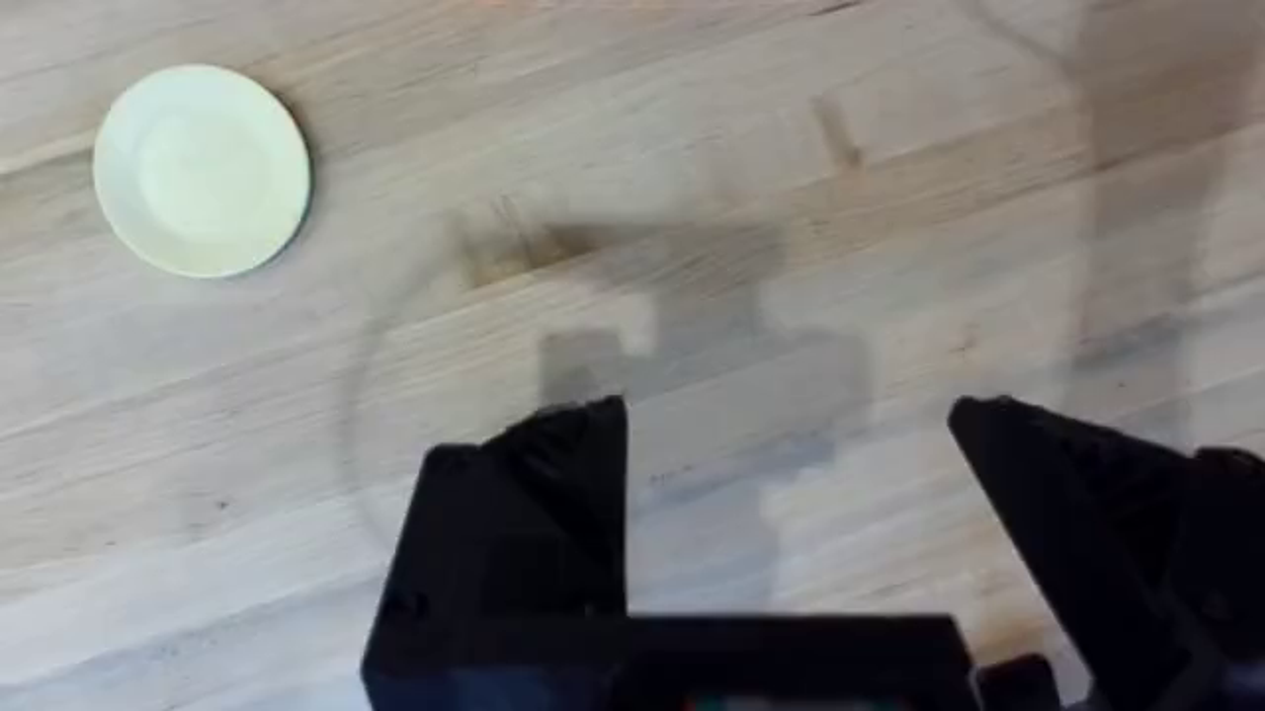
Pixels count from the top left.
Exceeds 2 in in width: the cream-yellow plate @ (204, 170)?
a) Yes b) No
a
